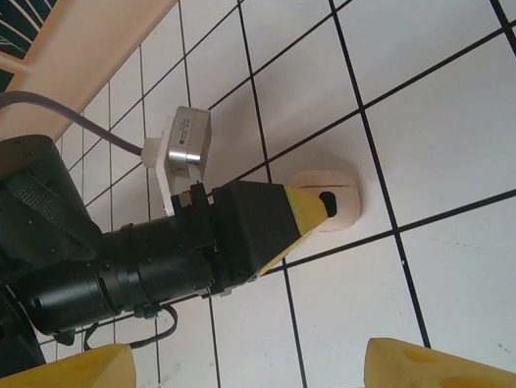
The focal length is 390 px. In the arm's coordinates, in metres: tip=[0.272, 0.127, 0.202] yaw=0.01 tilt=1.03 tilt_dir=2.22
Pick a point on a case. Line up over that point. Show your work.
Case: at (337, 197)
Where the gripper would land: (483, 343)
Error right in the image ≈ -0.067 m
Error up in the image ≈ 0.101 m
Image right, in the arm's axes = (cos(yaw), sin(yaw)) = (cos(0.01), sin(0.01)) = (1.000, 0.010)
Image up, in the arm's axes = (-sin(yaw), cos(yaw)) = (-0.010, 1.000)
Move = error right × image right + error up × image up = -0.067 × (1.000, 0.010) + 0.101 × (-0.010, 1.000) = (-0.068, 0.100) m
New position = tip + move = (0.272, 0.127) + (-0.068, 0.100) = (0.204, 0.227) m
Length of the move = √((-0.068)² + 0.100²) = 0.121 m
Already lined up (within 0.02 m)? 0.121 ≥ 0.02, so no
